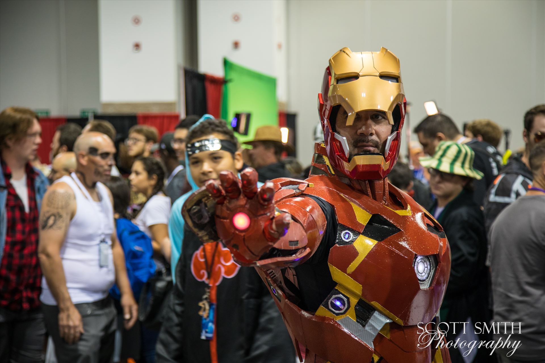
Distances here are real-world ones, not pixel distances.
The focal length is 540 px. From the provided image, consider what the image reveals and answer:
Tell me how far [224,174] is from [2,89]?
1156 centimetres

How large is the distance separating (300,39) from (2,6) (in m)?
7.26

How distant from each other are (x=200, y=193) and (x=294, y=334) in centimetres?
70

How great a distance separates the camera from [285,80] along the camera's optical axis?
41.9 ft

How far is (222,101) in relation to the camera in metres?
9.49

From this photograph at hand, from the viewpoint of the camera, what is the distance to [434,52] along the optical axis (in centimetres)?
1009

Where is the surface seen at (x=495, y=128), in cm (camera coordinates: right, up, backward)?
(221, 52, -536)

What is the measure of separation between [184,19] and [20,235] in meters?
9.55

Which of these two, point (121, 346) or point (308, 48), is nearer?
point (121, 346)

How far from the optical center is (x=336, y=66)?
1.65 metres

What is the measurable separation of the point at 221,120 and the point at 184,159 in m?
1.77

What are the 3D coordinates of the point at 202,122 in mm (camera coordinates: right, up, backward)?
(-367, 308, -2836)

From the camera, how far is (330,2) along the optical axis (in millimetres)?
7211

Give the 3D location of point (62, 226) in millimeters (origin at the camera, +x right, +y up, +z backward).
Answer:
(-1245, -266, -3193)

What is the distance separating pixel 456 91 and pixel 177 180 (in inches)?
307

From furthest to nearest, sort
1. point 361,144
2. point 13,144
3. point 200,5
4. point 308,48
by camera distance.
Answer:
point 200,5 > point 308,48 > point 13,144 > point 361,144

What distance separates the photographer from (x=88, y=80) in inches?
527

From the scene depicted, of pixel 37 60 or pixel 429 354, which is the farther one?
pixel 37 60

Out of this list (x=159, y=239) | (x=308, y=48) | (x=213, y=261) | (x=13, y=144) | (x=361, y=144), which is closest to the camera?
(x=361, y=144)

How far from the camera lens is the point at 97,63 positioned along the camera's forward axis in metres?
13.3

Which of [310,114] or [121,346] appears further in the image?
[310,114]

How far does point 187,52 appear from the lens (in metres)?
12.4

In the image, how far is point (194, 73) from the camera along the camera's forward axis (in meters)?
9.01
